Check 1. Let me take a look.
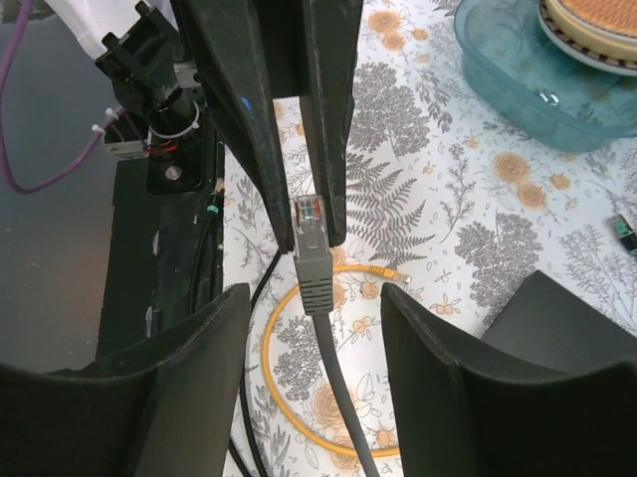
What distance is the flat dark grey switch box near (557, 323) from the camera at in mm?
about 356 mm
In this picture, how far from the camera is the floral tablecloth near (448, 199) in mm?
about 439 mm
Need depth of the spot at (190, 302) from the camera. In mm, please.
about 412 mm
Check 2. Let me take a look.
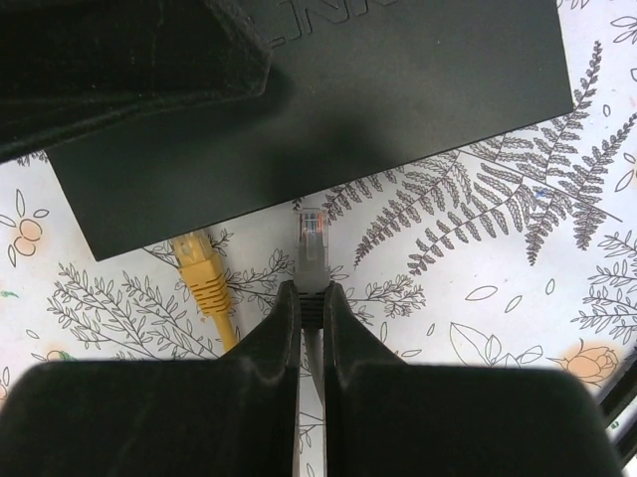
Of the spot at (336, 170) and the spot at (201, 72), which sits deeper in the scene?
the spot at (336, 170)
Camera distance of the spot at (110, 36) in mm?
about 64 mm
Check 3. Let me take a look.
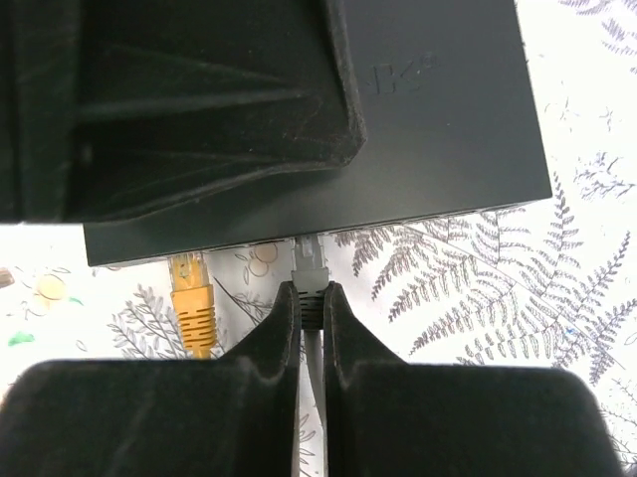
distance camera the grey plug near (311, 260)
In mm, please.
about 144 mm
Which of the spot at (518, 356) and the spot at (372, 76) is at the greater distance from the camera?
the spot at (518, 356)
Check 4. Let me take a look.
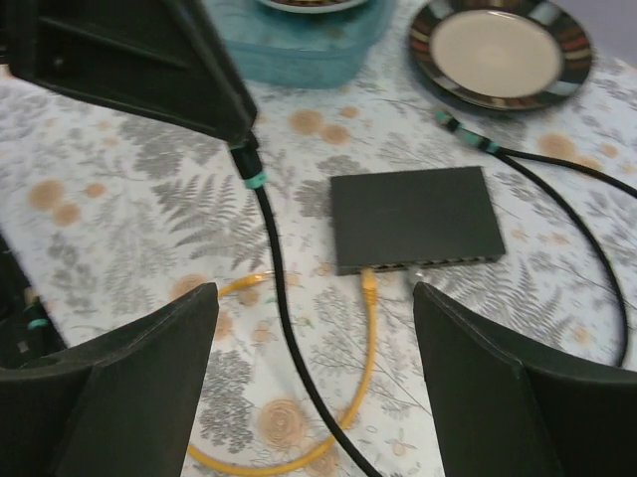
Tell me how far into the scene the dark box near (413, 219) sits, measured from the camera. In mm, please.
about 376 mm
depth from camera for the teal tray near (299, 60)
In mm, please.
about 422 mm
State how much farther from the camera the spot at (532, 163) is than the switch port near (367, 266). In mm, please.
about 69 mm
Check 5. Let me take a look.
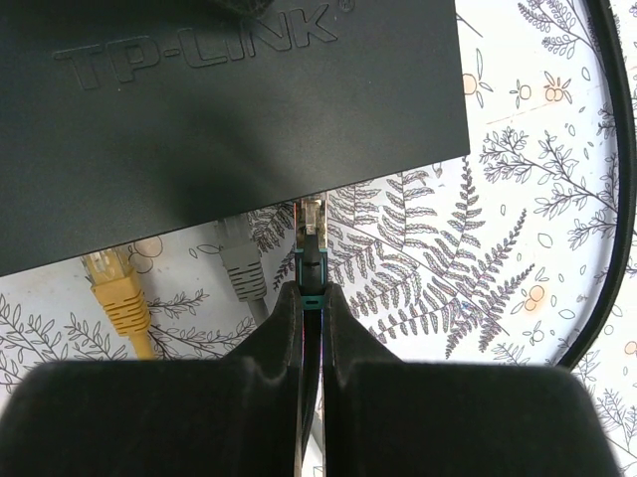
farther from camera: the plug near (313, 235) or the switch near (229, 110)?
the plug
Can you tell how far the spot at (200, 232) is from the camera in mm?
about 147 mm
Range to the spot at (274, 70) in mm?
about 113 mm
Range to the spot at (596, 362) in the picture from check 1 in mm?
about 341 mm
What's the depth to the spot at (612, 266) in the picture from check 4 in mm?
about 375 mm
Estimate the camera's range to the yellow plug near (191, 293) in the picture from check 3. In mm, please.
about 137 mm
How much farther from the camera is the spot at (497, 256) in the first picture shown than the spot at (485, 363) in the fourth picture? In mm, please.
326 mm
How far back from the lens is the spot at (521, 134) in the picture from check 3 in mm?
about 141 mm
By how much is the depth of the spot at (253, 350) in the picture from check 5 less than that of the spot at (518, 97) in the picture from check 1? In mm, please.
313 mm
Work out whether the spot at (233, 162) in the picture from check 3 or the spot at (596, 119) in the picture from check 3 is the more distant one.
the spot at (596, 119) in the picture from check 3
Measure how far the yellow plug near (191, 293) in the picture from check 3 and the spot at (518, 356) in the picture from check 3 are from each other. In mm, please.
about 143 mm
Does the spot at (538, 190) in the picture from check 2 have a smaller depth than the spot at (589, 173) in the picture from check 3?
yes
